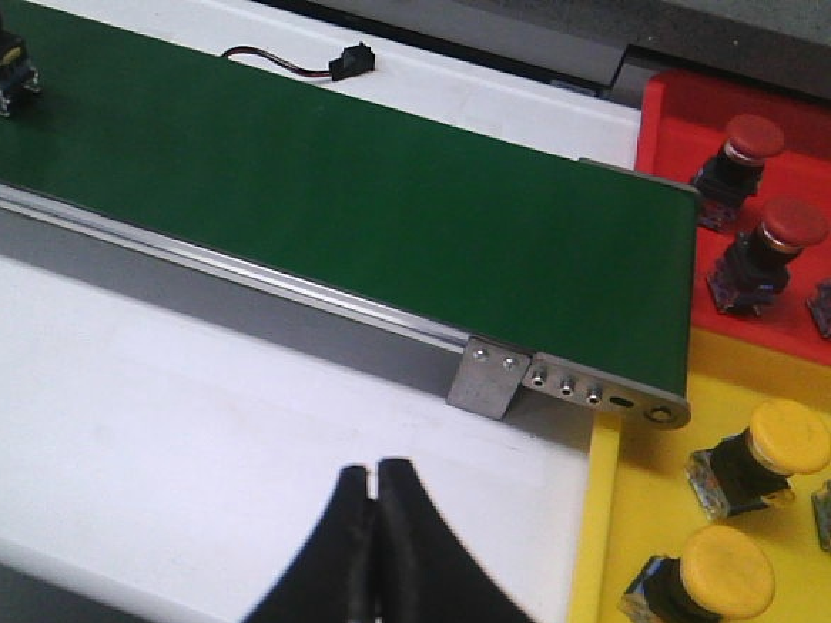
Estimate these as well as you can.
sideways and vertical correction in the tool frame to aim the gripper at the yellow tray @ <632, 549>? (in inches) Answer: 5.2 in to the right, 6.6 in down.
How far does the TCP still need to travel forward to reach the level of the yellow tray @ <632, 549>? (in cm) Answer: 20.6 cm.
